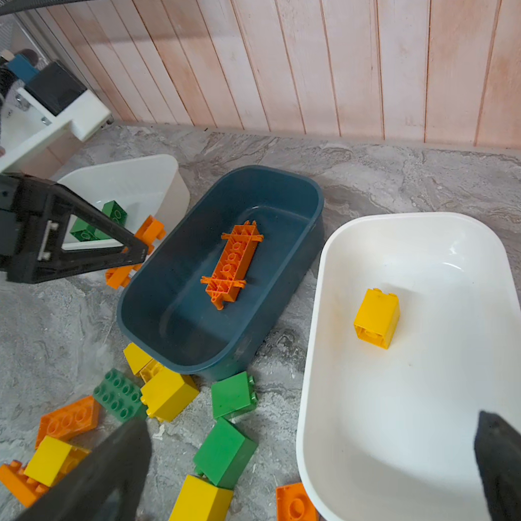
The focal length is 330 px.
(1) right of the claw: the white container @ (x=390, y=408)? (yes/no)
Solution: Yes.
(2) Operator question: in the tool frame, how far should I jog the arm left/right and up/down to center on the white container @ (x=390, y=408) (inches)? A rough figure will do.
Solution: 3 in right; 7 in down.
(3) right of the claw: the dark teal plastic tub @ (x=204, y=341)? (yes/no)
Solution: No.
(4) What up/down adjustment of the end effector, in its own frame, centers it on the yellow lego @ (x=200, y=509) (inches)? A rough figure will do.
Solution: 8 in down.
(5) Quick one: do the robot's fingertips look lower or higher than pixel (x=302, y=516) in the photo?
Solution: Higher.
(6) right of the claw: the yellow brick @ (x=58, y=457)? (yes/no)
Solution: No.
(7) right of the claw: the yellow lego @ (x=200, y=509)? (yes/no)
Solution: No.
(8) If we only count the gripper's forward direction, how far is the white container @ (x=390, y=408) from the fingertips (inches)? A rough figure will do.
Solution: About 6 in.
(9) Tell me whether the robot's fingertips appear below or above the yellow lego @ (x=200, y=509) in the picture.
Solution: Above.
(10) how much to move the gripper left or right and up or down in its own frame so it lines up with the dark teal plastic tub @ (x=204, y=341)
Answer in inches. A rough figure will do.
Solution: 5 in left; 7 in down.
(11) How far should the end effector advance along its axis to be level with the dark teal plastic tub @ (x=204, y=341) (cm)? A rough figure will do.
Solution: About 23 cm.
